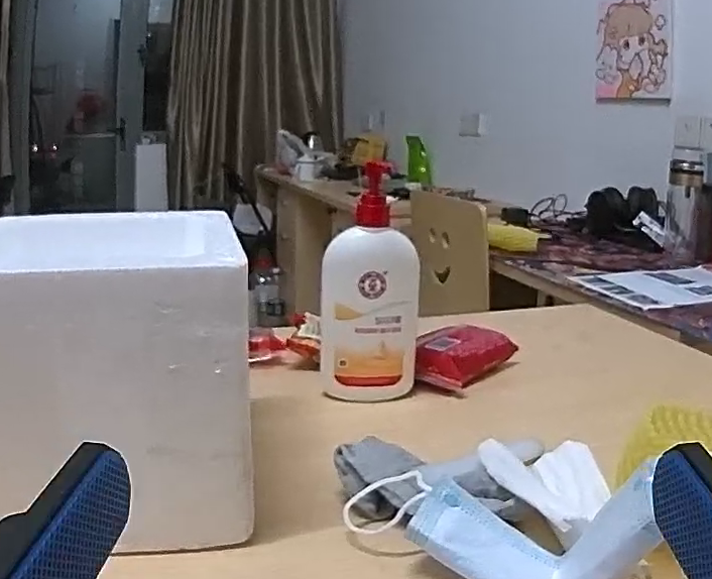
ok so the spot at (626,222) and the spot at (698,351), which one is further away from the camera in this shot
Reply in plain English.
The farther one is the spot at (626,222).
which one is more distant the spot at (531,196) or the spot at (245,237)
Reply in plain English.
My answer is the spot at (245,237).
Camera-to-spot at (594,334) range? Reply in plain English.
Somewhere near 71.1 cm.
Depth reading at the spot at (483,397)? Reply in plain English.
Looks like 53.2 cm.
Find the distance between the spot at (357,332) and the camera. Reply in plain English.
That's 50.2 cm.
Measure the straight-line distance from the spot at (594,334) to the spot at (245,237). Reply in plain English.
About 267.1 cm apart.
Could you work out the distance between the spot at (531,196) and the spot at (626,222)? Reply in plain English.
Around 68.0 cm.
